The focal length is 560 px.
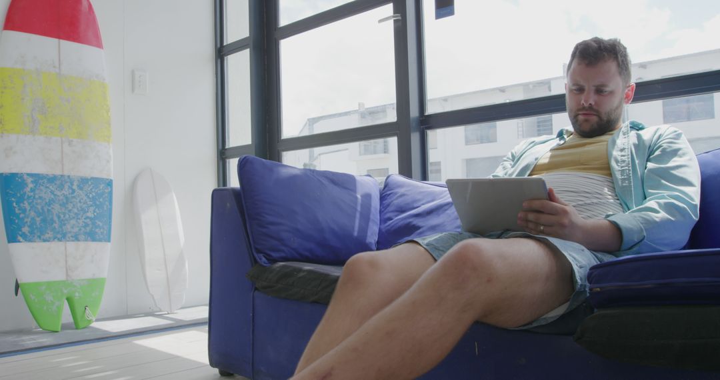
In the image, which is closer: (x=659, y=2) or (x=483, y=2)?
(x=659, y=2)

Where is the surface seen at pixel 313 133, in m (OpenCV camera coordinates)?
(-0.30, -0.36, 3.58)

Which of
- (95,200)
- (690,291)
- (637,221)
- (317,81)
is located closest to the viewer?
(690,291)

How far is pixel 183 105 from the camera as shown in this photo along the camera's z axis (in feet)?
12.7

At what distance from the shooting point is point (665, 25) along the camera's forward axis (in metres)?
2.19

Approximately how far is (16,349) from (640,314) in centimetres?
253

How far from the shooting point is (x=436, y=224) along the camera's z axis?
1.91 metres

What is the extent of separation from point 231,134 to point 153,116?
23.3 inches

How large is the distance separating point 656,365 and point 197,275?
331 cm

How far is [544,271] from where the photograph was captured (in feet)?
3.41

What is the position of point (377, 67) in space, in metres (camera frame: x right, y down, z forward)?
(0.10, -0.70, 3.21)

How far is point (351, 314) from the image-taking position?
1087mm

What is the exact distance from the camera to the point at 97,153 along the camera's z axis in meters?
3.12

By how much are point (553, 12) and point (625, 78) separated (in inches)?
44.7

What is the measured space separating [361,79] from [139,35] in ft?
5.00

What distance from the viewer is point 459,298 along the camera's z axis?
36.9 inches

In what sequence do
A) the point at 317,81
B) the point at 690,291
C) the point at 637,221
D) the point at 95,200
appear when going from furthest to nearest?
the point at 317,81 → the point at 95,200 → the point at 637,221 → the point at 690,291

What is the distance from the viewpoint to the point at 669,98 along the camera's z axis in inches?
84.1

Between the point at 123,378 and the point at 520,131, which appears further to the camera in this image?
the point at 520,131

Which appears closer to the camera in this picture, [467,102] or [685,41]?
[685,41]

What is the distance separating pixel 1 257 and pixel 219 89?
5.81 ft

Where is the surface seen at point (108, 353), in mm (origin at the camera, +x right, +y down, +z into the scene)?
(-1056, 684, 2365)

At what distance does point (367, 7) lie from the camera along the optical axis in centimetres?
322
